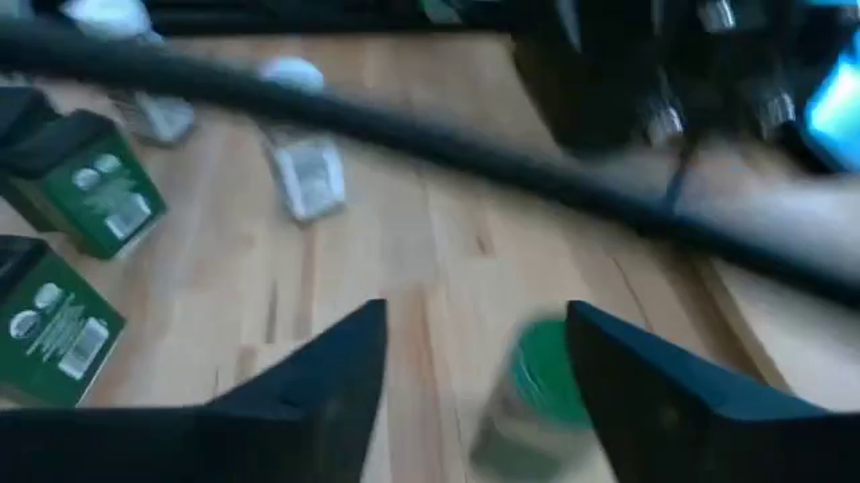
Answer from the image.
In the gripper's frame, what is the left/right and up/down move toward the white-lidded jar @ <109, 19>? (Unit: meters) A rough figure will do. left by 0.23m; up by 0.10m
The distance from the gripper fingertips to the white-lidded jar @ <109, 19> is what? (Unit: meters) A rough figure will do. approx. 0.34m
